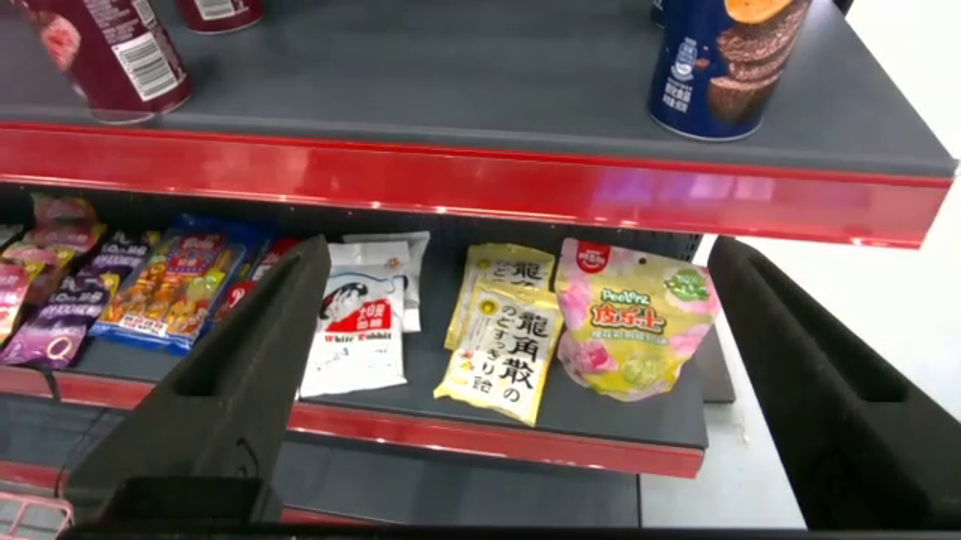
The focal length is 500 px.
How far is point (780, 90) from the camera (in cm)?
30.6
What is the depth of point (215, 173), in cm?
30.7
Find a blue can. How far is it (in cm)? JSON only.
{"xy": [726, 60], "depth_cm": 24.4}
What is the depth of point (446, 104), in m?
0.310
